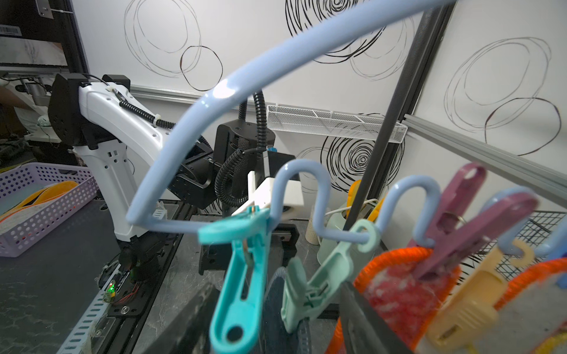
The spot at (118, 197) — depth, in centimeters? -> ~38.9 centimeters.
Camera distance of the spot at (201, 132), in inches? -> ~2.5 inches.
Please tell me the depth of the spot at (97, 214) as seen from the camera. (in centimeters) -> ~67.0 centimeters.
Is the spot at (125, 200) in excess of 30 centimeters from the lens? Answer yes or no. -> Yes.
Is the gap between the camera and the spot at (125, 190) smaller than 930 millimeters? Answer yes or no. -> Yes.
